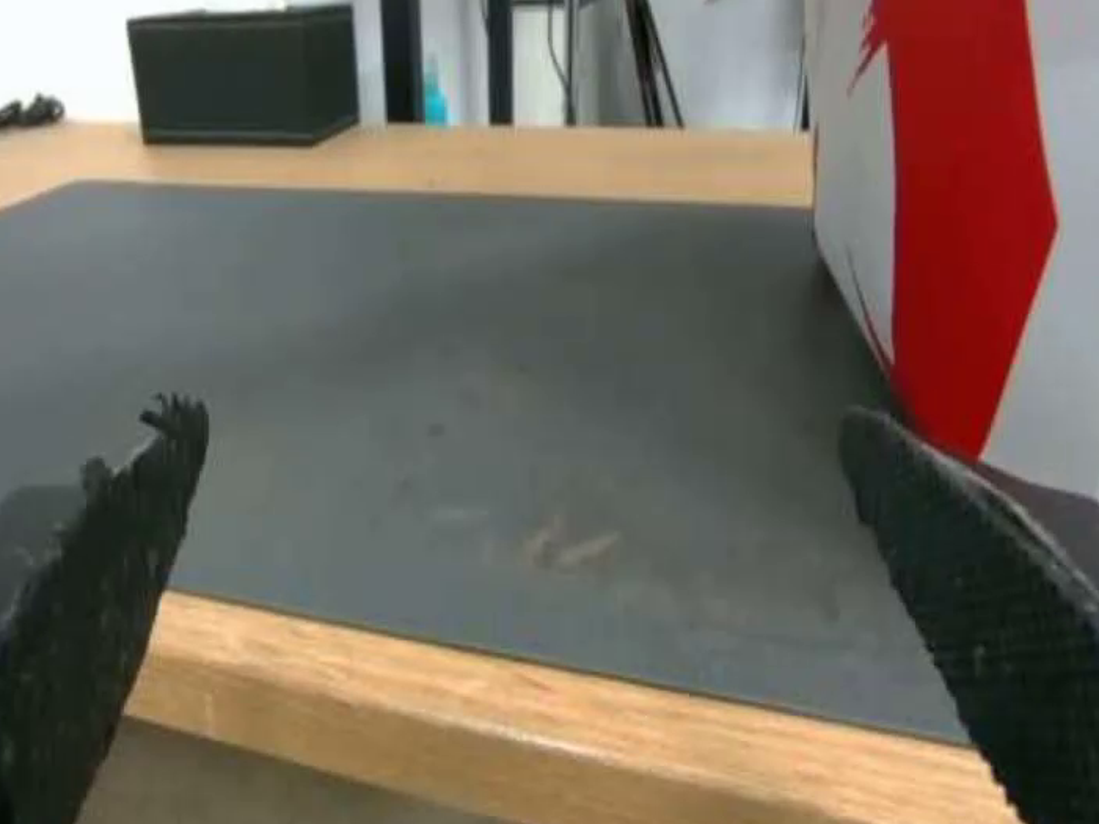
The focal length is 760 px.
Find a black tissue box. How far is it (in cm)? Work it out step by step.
Pixel: (240, 76)
Opposite edges: (136, 83), (356, 72)
Span in pixels = √((356 - 136)² + (83 - 72)²) = 220 px
Physical span ≈ 22.9 cm
Depth = focal length · physical span / span in pixels = 760 · 22.9 / 220 = 79.1 cm
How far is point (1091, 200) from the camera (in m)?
0.17
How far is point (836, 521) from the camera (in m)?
0.26
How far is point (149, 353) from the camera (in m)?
0.39
